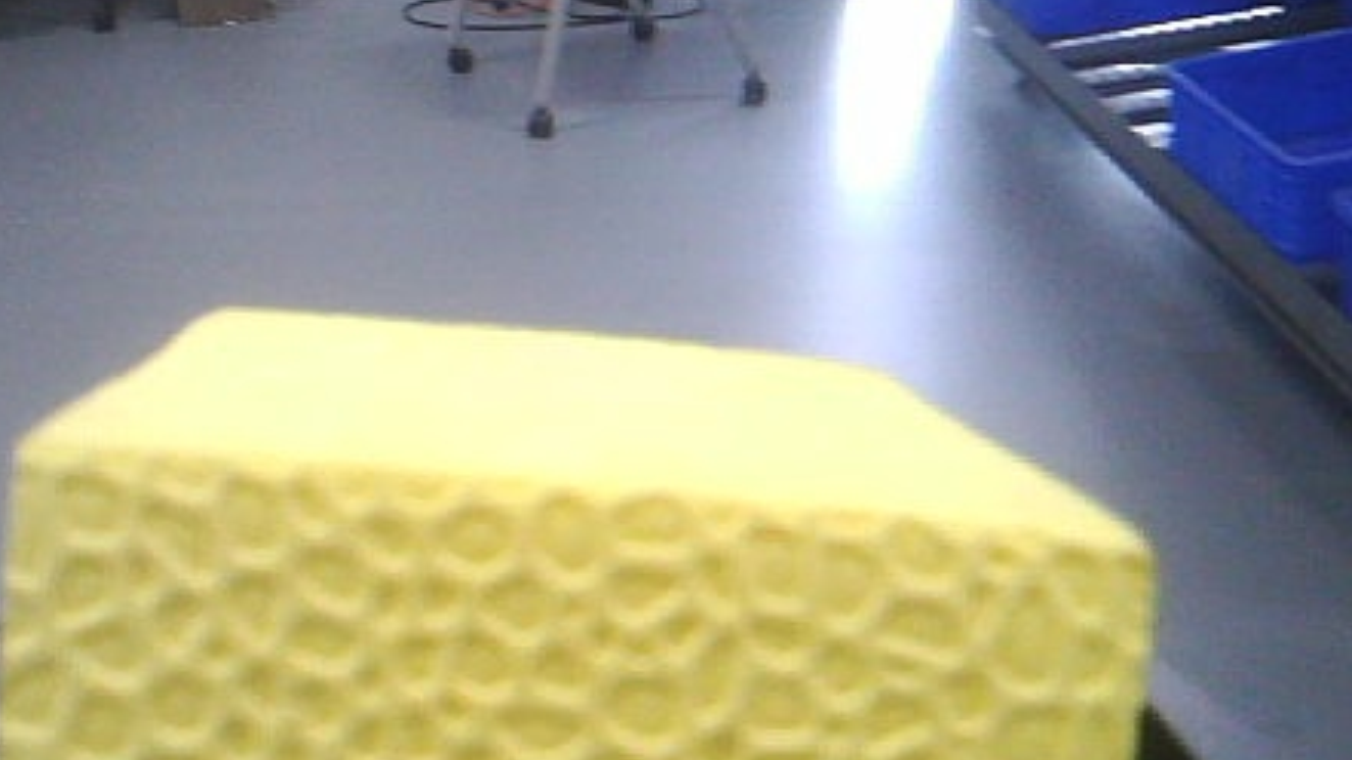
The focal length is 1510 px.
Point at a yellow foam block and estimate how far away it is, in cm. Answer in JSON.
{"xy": [504, 706], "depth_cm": 7.1}
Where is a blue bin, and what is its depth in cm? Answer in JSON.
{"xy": [1279, 105], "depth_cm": 221.7}
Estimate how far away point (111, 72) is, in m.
3.318
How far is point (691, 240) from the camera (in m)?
2.517
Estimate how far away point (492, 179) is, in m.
2.764
